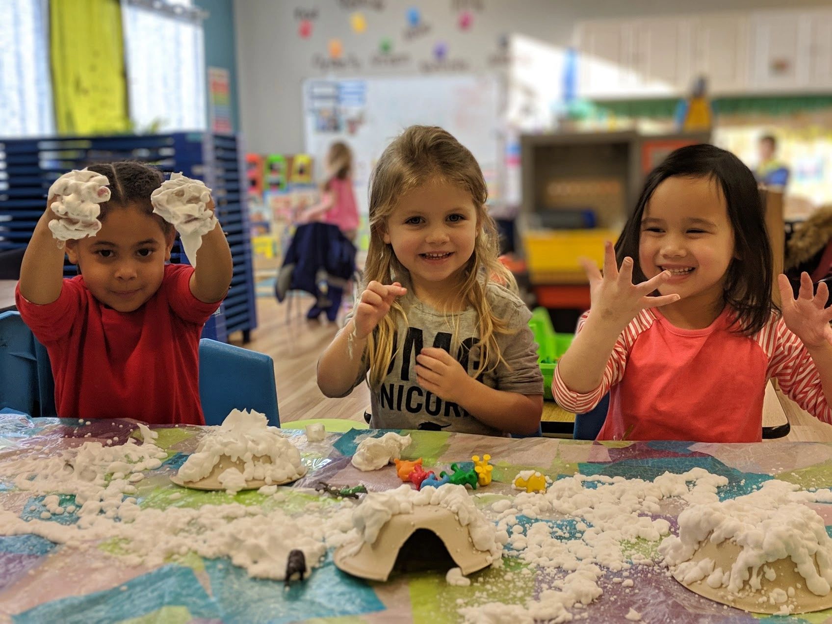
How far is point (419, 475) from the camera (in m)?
0.804
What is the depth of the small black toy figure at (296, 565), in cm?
62.3
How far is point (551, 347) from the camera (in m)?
1.924
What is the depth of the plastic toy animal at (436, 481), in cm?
78.9
